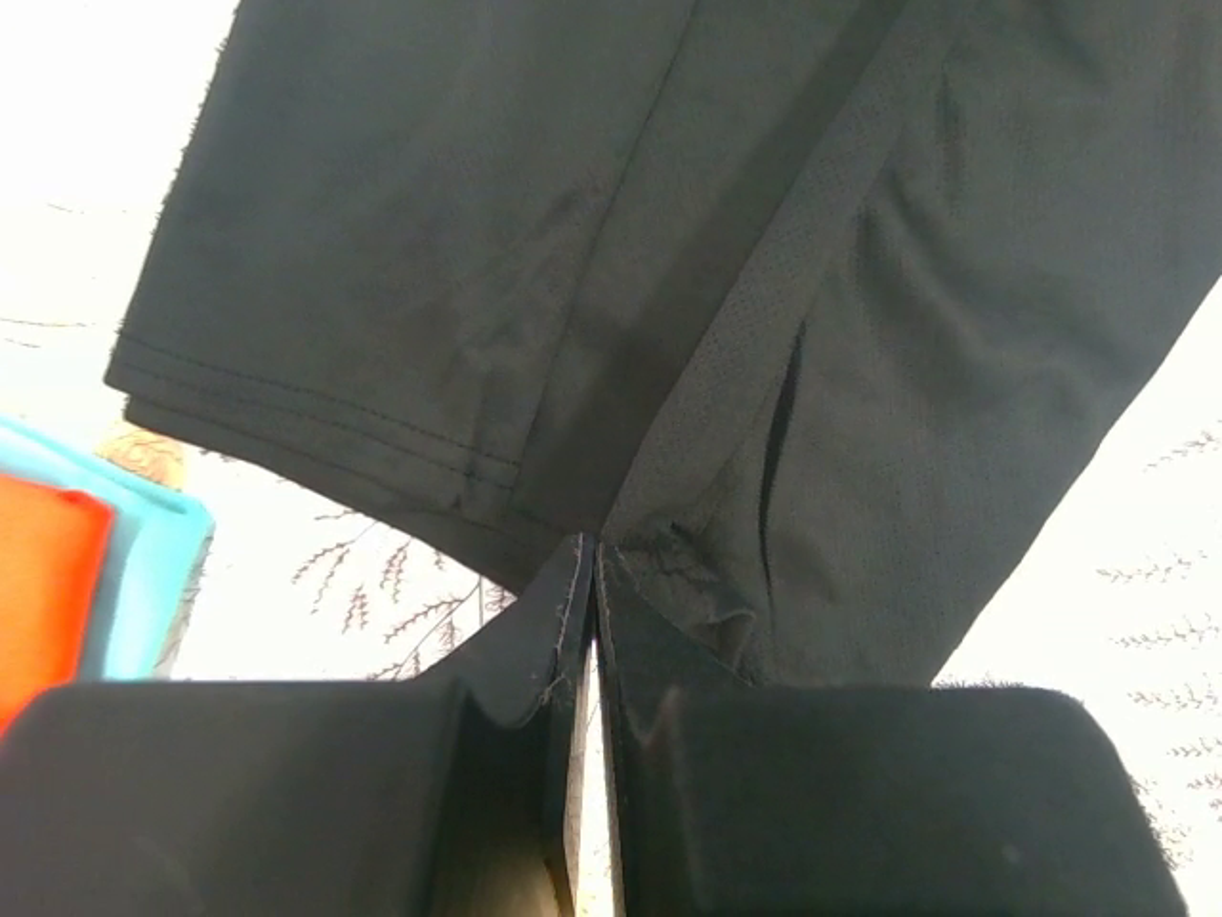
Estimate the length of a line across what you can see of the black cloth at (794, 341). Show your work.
Real size ≈ 26.8 cm
Edge pixels: (119, 341), (1173, 341)
Size in the image = 1173 - 119 = 1054 px
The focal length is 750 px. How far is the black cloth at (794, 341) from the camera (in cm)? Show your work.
Depth = focal length · real size / size in the image = 750 · 26.8 / 1054 = 19.1 cm
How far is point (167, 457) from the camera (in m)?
0.20
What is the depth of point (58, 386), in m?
0.20
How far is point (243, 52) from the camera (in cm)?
18.0
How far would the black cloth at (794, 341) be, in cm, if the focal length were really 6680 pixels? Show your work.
Depth = focal length · real size / size in the image = 6680 · 26.8 / 1054 = 169.9 cm
